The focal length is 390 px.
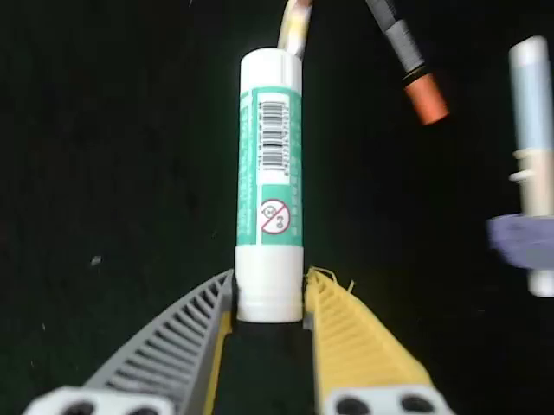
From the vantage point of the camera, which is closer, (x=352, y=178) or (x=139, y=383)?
(x=139, y=383)

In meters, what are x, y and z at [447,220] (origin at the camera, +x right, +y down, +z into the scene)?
(0.104, 0.010, 0.229)

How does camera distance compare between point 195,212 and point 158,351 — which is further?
point 195,212

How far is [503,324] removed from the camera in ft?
0.735

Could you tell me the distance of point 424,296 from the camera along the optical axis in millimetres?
227

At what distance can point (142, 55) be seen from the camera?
24.9 cm

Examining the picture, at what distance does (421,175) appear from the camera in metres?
0.231

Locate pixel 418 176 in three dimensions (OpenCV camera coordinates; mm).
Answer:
(89, -16, 231)

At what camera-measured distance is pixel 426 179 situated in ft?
0.758

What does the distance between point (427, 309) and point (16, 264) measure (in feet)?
0.836

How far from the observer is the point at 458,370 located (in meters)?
0.225

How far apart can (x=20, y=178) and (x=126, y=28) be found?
11.8 cm

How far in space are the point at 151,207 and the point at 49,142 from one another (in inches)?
3.12

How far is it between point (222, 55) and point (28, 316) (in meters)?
0.206

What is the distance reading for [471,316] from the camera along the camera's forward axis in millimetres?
225

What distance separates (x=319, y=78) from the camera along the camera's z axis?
23.8 cm

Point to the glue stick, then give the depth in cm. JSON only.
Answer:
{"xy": [270, 185], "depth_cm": 13.1}
